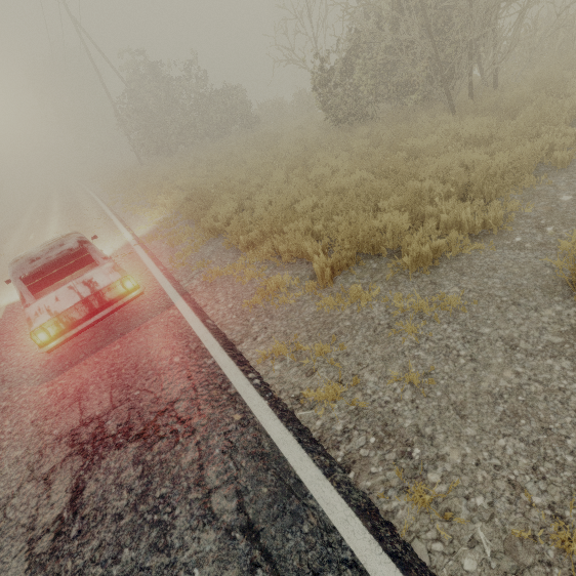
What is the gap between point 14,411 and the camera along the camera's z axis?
4.63 m

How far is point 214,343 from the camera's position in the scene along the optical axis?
465 cm

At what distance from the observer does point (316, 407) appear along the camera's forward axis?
3359 millimetres

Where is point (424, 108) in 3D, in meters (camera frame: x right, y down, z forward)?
(5.38, -7.06, 12.99)

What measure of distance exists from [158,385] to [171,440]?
96 centimetres

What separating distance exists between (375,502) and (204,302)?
429 cm

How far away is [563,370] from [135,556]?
396 centimetres

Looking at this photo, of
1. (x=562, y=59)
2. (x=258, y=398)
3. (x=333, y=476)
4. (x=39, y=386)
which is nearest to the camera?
(x=333, y=476)

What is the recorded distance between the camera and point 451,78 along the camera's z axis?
11853 mm

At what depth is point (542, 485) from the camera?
2.32m

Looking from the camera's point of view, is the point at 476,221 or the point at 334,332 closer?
the point at 334,332

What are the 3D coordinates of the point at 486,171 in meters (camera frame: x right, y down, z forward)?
(3.88, -2.27, 6.44)

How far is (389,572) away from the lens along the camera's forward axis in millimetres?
2077

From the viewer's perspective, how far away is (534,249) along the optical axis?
4667mm

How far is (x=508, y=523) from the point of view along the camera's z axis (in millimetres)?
2210

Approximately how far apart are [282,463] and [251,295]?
322 centimetres

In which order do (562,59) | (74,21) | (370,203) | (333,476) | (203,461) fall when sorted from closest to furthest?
1. (333,476)
2. (203,461)
3. (370,203)
4. (562,59)
5. (74,21)

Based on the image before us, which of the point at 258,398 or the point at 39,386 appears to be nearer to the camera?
the point at 258,398

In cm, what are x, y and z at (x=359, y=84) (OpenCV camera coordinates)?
(271, -773, 1259)

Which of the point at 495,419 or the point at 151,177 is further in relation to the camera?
the point at 151,177

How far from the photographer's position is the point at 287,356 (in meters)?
4.18
